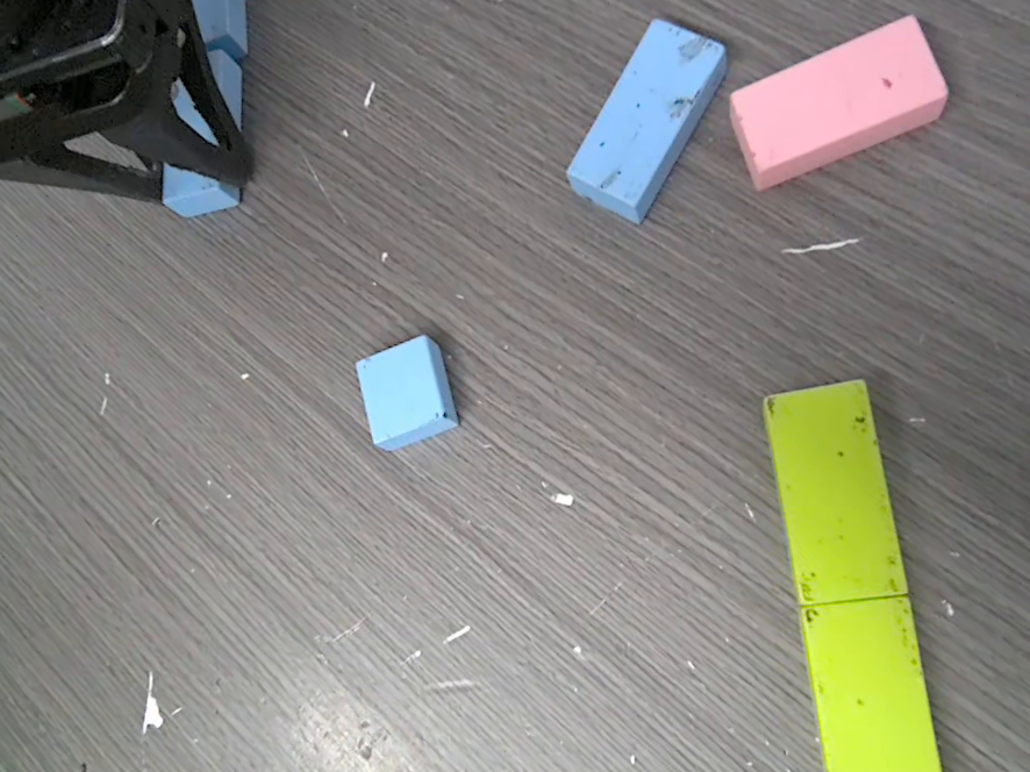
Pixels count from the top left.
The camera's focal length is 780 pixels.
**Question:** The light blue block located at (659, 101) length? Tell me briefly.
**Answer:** Estimated 63 mm.

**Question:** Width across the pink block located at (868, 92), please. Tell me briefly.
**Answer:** About 32 mm.

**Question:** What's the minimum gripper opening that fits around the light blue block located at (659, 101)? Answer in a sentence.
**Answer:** It measures about 31 mm.

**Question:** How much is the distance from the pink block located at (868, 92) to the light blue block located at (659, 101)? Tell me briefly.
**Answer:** roughly 66 mm

